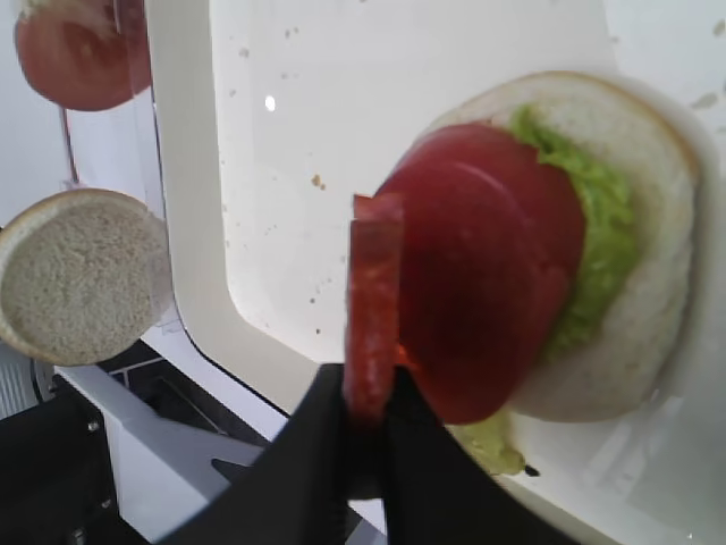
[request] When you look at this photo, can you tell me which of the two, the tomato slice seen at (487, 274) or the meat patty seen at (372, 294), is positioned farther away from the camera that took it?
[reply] The tomato slice
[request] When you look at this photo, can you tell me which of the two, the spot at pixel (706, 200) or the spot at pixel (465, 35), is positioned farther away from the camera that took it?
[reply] The spot at pixel (465, 35)
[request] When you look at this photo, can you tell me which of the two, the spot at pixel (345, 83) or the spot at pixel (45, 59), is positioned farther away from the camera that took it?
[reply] The spot at pixel (45, 59)
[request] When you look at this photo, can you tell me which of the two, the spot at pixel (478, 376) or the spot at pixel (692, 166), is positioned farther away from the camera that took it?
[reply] The spot at pixel (478, 376)
